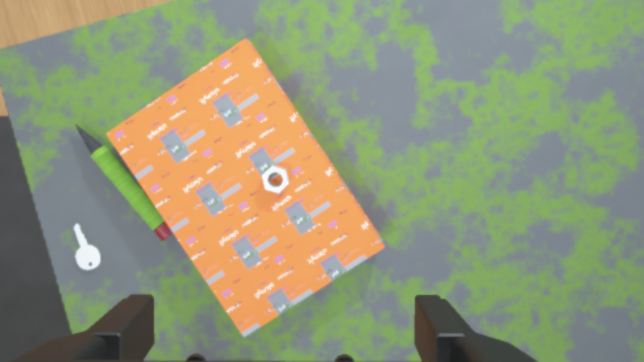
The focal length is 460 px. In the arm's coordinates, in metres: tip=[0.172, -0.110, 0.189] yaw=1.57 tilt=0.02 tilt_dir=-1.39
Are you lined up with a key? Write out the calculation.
Key: pixel (86, 252)
Where the gripper would land: (307, 190)
Gap right in the picture ≈ -0.202 m
Gap up in the picture ≈ -0.063 m
Picture right, in the arm's axes = (cos(yaw), sin(yaw)) = (cos(1.57), sin(1.57)) = (0.001, 1.000)
Picture up, in the arm's axes = (-sin(yaw), cos(yaw)) = (-1.000, 0.001)
Move = gap right × picture right + gap up × picture up = -0.202 × (0.001, 1.000) + (-0.063) × (-1.000, 0.001) = (0.063, -0.202) m
Goal = tip + move = (0.172, -0.110) + (0.063, -0.202) = (0.235, -0.312) m
Distance to move = √(0.063² + (-0.202)²) = 0.212 m
Lined up (within 0.02 m)? 0.212 ≥ 0.02, so no
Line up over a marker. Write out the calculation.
Marker: pixel (127, 184)
Where the gripper would land: (307, 190)
Gap right in the picture ≈ -0.159 m
Gap up in the picture ≈ 0.001 m
Picture right, in the arm's axes = (cos(yaw), sin(yaw)) = (cos(1.57), sin(1.57)) = (0.001, 1.000)
Picture up, in the arm's axes = (-sin(yaw), cos(yaw)) = (-1.000, 0.001)
Move = gap right × picture right + gap up × picture up = -0.159 × (0.001, 1.000) + 0.001 × (-1.000, 0.001) = (-0.001, -0.159) m
Goal = tip + move = (0.172, -0.110) + (-0.001, -0.159) = (0.171, -0.269) m
Distance to move = √((-0.001)² + (-0.159)²) = 0.159 m
Already lined up (within 0.02 m)? 0.159 ≥ 0.02, so no
